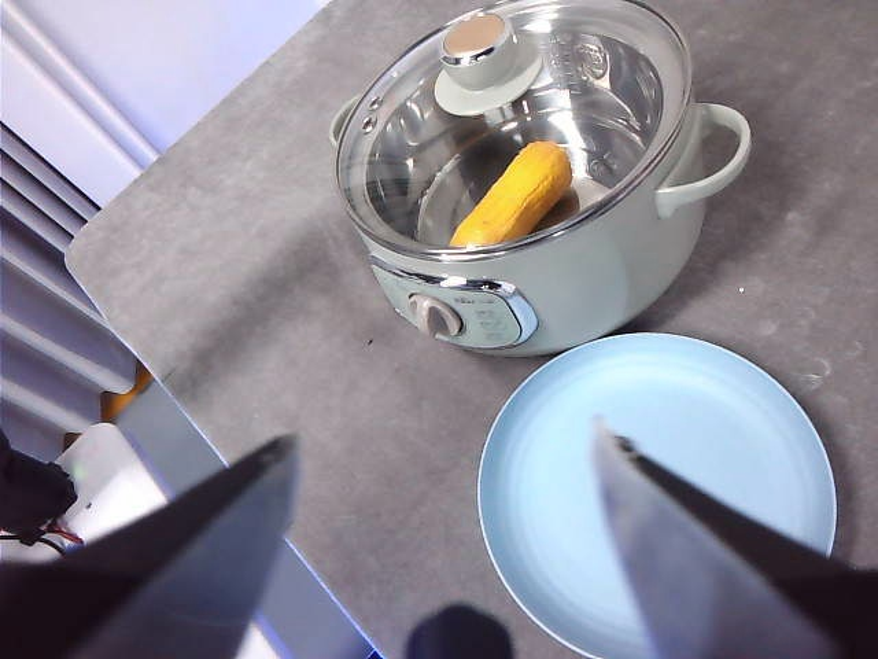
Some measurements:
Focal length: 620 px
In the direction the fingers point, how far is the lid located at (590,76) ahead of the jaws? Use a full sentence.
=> The lid located at (590,76) lies ahead of the gripper tips, along the gripper axis, by 38.4 cm.
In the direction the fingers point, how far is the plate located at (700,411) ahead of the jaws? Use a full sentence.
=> The plate located at (700,411) lies ahead of the gripper tips, along the gripper axis, by 23.1 cm.
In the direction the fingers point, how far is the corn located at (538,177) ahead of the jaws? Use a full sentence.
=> The corn located at (538,177) lies ahead of the gripper tips, along the gripper axis, by 33.2 cm.
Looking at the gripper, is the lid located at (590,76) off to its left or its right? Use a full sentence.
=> To reach the lid located at (590,76), the hand has to go right.
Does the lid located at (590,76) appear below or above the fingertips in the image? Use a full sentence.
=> The lid located at (590,76) appears above the fingertips in the image.
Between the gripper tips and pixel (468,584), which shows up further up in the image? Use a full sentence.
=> The gripper tips are further up in the image.
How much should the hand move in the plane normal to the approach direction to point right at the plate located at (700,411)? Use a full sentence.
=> To center the plate located at (700,411) on the tool axis, the gripper moves 15.9 cm right and 11.9 cm down.
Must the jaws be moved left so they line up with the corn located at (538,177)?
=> No
